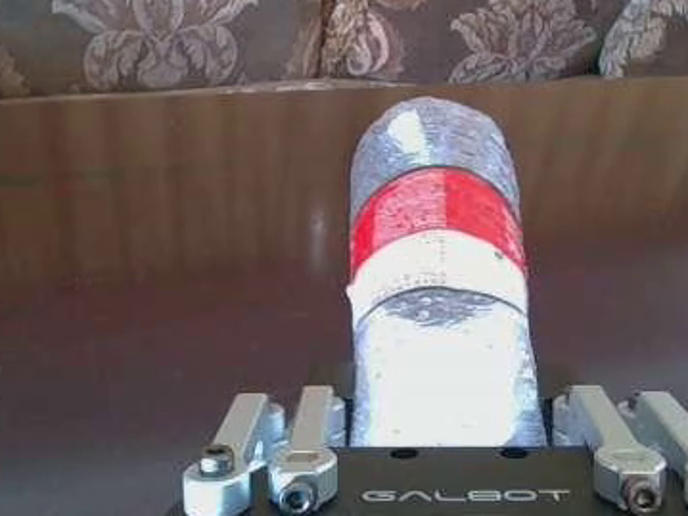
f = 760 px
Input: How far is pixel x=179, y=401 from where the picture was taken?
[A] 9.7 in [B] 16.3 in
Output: A
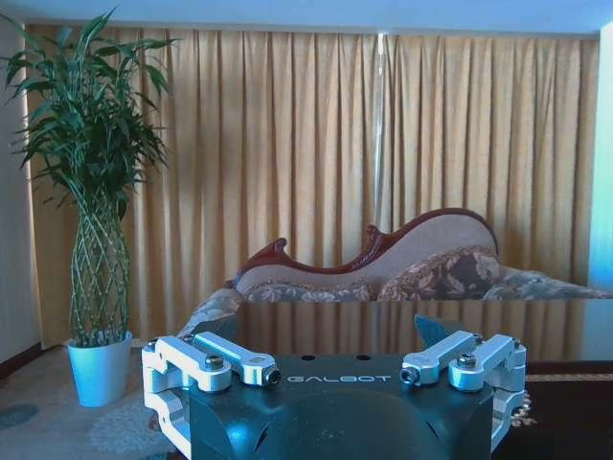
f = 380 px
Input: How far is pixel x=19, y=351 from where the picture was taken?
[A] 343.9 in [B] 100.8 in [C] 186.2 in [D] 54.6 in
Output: B
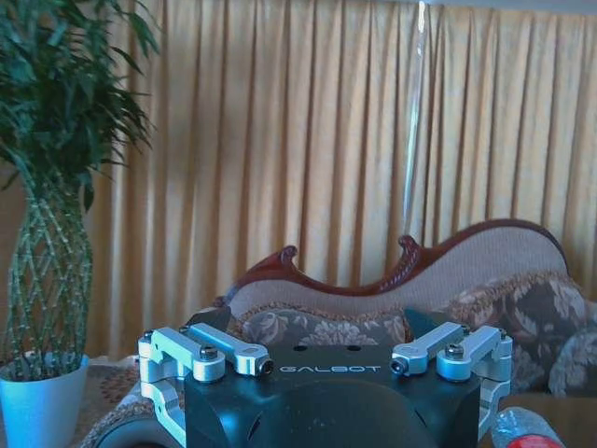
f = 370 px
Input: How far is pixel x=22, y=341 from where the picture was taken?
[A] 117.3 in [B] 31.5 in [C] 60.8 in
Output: C
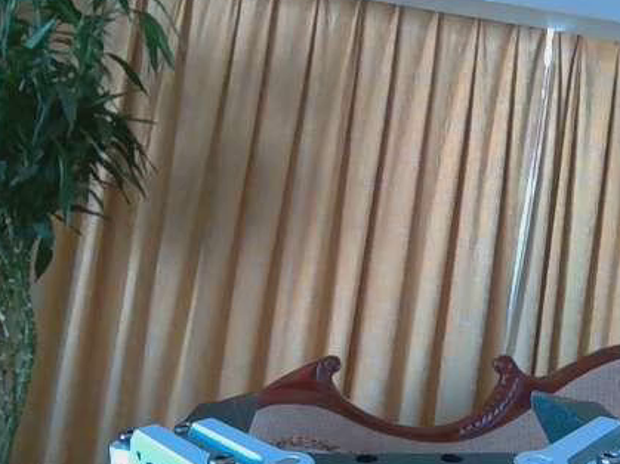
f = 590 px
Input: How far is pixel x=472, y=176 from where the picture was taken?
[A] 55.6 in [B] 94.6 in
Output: B
